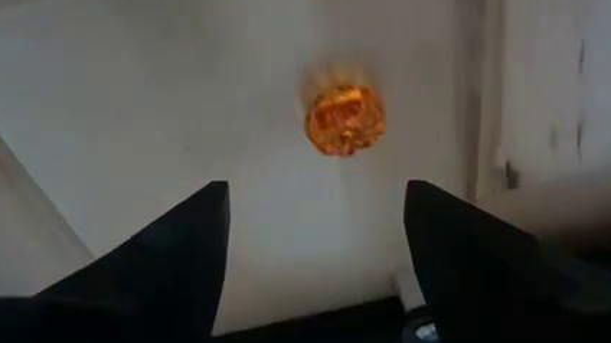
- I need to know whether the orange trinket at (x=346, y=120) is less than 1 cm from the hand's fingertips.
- no
